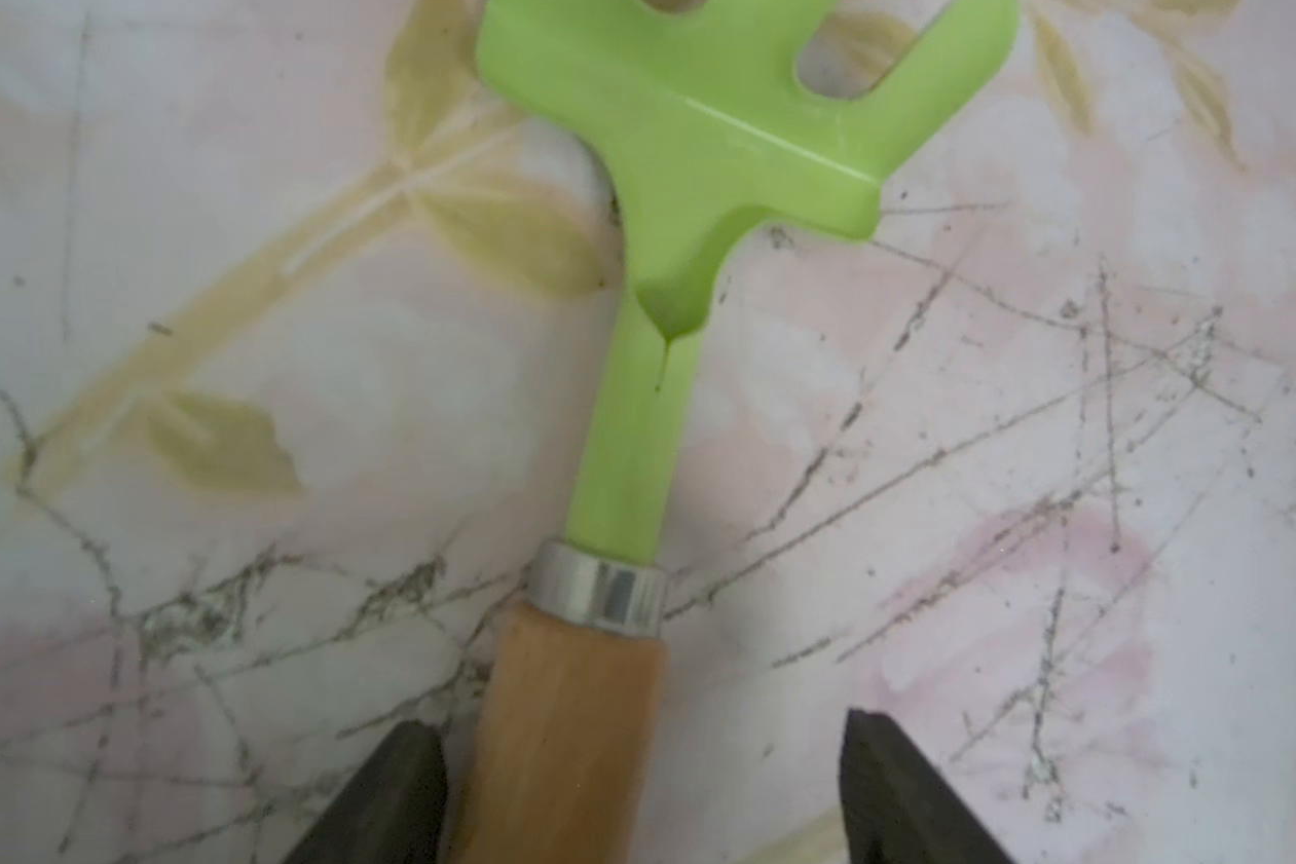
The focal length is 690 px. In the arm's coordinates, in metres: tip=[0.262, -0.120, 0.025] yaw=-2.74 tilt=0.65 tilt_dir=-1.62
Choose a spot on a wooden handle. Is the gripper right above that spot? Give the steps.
Wooden handle: at (565, 790)
Spot straight below the gripper: (642, 755)
Gap right in the picture ≈ -0.014 m
Gap up in the picture ≈ 0.001 m
Picture right, in the arm's axes = (cos(yaw), sin(yaw)) = (cos(-2.74), sin(-2.74)) = (-0.920, -0.391)
Picture up, in the arm's axes = (-sin(yaw), cos(yaw)) = (0.391, -0.920)
Move = gap right * picture right + gap up * picture up = -0.014 * (-0.920, -0.391) + 0.001 * (0.391, -0.920) = (0.013, 0.005) m
Target = tip + move = (0.262, -0.120) + (0.013, 0.005) = (0.275, -0.115) m
Length of the move = sqrt(0.013^2 + 0.005^2) = 0.014 m
Lined up (within 0.02 m)? 0.014 < 0.02, so yes
